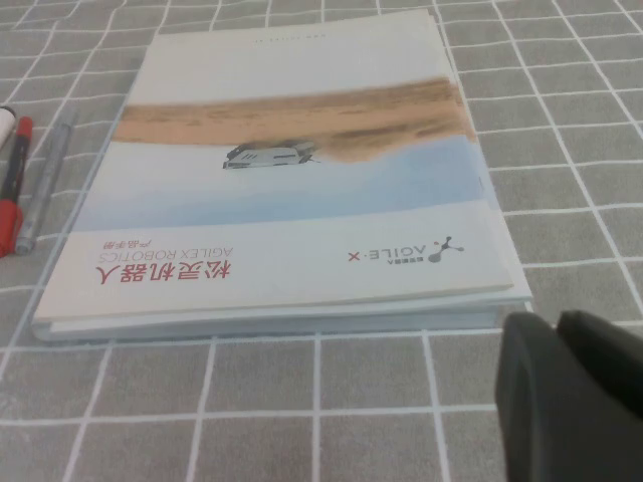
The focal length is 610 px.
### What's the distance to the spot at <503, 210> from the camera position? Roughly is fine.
Approx. 33 cm.

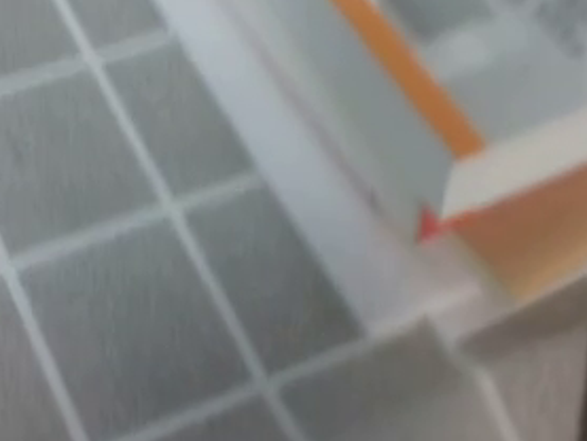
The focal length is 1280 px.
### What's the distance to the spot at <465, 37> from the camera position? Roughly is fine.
Approx. 27 cm.

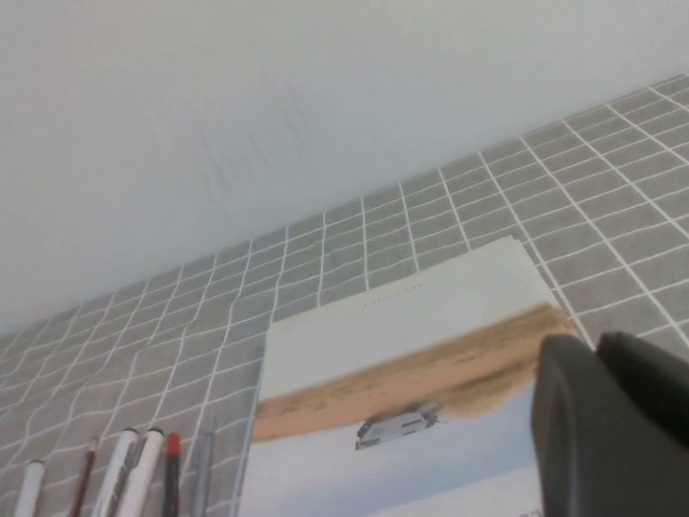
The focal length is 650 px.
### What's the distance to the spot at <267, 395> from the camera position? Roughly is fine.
Approx. 47 cm.

